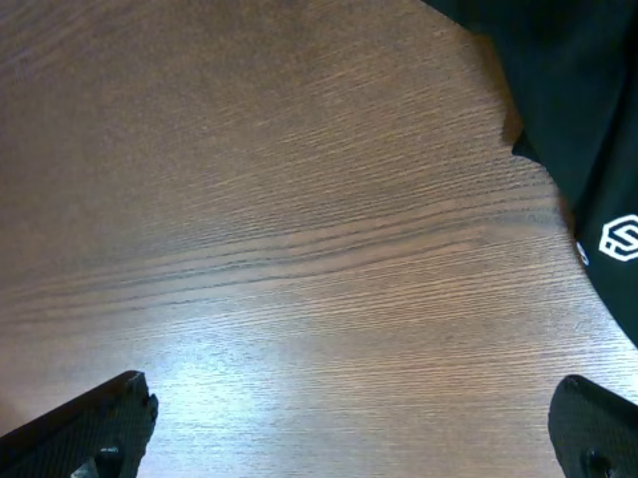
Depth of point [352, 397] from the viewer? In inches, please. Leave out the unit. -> 11.4
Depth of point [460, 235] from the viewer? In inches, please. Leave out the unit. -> 8.9
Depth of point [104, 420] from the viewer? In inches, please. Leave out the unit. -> 3.2
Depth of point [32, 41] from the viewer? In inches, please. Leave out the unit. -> 11.0
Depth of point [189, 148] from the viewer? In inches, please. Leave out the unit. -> 10.5
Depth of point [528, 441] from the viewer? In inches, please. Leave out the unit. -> 10.1
